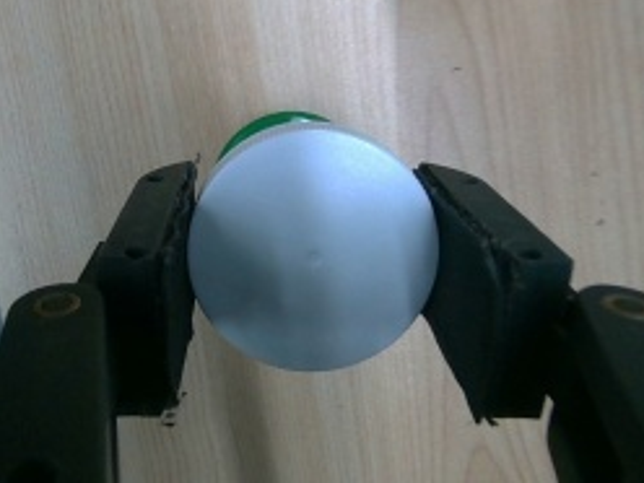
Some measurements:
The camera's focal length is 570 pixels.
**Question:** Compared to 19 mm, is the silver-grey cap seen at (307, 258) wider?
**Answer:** Yes

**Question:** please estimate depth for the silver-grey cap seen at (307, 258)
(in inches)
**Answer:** I'd say 3.4 in.

